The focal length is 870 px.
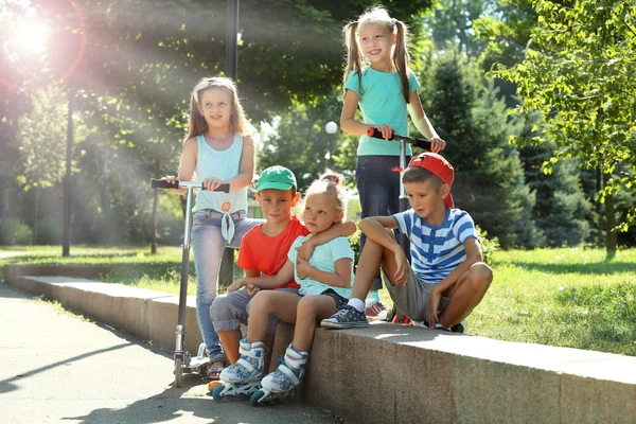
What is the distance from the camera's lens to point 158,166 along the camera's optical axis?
2612cm

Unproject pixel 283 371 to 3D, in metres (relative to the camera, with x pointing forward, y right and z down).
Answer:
(4.66, -0.19, 0.86)

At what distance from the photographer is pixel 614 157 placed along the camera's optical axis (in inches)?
375

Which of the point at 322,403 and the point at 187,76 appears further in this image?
the point at 187,76

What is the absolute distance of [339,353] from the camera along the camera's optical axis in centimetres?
450

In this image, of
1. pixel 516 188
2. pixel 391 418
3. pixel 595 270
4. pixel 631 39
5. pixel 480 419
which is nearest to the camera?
pixel 480 419

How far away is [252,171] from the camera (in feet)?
19.3

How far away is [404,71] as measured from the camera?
5.95 metres

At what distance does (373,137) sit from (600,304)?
3336mm

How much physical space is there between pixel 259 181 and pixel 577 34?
5.95 metres

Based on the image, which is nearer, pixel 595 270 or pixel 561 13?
pixel 561 13

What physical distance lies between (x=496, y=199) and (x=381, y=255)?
2173 cm

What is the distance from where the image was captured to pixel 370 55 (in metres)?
5.84

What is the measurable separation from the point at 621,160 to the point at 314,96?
10.5 metres

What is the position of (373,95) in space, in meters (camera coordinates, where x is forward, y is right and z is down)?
(5.96, 0.38, -0.80)

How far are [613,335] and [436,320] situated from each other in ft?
5.47

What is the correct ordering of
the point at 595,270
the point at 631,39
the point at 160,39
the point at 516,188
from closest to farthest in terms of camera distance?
the point at 631,39 < the point at 595,270 < the point at 160,39 < the point at 516,188

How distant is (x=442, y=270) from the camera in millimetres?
4809

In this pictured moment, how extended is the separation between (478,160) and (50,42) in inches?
521

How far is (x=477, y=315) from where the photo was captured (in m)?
6.92

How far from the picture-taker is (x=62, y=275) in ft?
48.5

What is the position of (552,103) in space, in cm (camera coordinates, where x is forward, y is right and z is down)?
(991, 269, -124)
